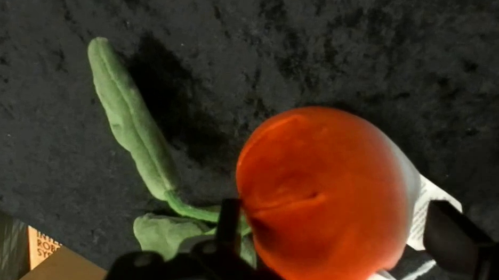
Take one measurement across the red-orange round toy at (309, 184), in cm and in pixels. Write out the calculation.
Physical size ~ 7.8 cm
Endpoints: (253, 132), (395, 264)
Apparent size = sqrt((395 - 253)**2 + (264 - 132)**2) = 194 px
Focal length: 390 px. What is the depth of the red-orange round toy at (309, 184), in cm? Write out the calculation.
Distance = focal length * physical size / apparent size = 390 * 7.8 / 194 = 15.7 cm
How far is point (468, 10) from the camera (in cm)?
16.4
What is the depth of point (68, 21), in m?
0.224
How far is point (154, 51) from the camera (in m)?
0.215
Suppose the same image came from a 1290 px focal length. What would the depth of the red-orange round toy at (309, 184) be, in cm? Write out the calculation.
Distance = focal length * physical size / apparent size = 1290 * 7.8 / 194 = 51.9 cm
